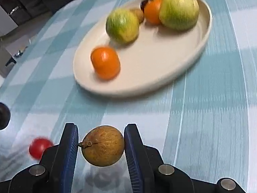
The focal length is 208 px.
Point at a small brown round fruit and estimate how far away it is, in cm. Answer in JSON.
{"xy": [103, 145], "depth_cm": 12.9}
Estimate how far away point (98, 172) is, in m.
0.202
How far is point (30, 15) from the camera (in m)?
2.789
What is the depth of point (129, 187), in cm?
17.3
